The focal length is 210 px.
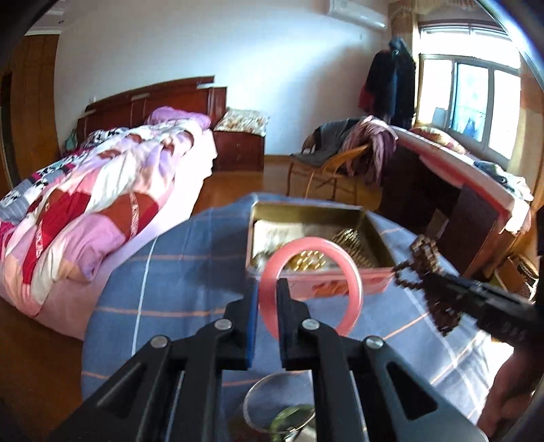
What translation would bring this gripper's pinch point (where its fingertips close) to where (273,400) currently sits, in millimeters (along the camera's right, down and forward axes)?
(7, 123, 17)

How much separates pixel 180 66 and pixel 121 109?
0.836 m

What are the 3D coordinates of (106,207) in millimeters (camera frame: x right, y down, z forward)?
(-480, -73, 493)

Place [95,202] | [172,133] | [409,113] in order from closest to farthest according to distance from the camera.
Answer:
[95,202]
[172,133]
[409,113]

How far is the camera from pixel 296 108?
6.861 ft

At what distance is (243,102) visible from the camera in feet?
6.564

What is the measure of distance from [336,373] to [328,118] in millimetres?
2671

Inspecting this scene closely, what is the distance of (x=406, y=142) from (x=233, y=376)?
5.335 ft

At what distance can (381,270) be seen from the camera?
8.97 inches

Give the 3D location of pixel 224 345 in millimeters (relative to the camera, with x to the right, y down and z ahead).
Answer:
(-15, 43, 69)

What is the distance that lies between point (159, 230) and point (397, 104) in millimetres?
2314

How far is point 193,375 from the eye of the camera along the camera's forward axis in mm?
48

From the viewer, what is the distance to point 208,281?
0.263 meters

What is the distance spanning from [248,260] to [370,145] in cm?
107.5

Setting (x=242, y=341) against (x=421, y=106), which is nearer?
(x=242, y=341)

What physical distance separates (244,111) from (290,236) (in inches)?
80.57

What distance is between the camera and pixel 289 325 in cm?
7.9

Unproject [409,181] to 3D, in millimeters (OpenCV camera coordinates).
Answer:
(1084, -378, 1267)

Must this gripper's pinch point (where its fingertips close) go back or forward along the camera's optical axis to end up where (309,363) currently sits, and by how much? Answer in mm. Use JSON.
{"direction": "back", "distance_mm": 67}

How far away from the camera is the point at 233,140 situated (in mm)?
1923

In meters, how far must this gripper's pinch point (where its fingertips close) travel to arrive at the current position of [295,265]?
0.152

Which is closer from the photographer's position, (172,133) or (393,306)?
(393,306)

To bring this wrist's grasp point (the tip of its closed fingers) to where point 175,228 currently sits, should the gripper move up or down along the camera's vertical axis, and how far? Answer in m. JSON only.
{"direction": "up", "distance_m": 0.041}

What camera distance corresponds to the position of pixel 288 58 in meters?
1.724

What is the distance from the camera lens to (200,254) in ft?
0.966

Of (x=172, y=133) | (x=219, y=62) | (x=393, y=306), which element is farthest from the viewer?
(x=219, y=62)

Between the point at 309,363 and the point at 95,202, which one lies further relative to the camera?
the point at 95,202
